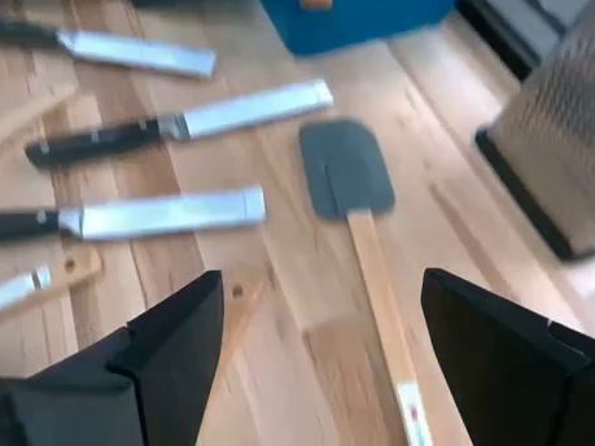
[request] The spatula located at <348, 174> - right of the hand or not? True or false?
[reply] True.
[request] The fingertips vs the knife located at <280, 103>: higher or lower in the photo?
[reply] Lower.
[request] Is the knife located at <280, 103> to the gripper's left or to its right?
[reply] Left.
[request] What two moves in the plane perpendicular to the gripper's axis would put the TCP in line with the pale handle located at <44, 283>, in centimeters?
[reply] 17.0 centimeters to the left, 8.2 centimeters down.
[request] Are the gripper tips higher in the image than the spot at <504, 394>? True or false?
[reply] True.
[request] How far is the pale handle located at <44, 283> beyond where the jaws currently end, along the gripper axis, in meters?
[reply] Roughly 0.139 meters.
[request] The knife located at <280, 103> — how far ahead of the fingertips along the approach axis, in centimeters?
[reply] Roughly 26.8 centimeters.
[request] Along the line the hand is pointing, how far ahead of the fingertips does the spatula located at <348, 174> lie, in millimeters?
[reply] Roughly 213 millimeters.
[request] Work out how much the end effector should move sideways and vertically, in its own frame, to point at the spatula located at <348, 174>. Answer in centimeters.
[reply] 3.2 centimeters to the right, 3.0 centimeters down.
